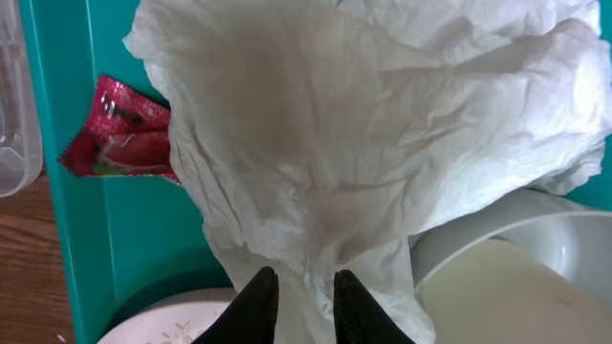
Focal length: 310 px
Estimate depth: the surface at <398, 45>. ~5 in
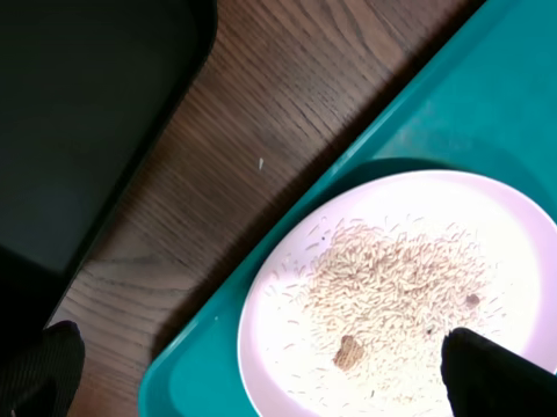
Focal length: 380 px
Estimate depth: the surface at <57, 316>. ~8 in
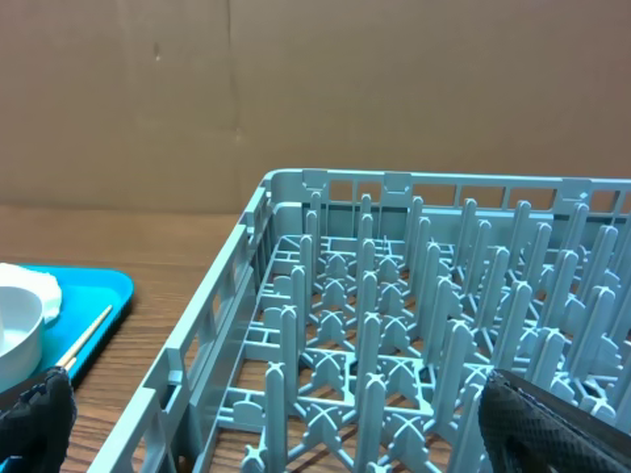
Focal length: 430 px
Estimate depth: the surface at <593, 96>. ~22 in
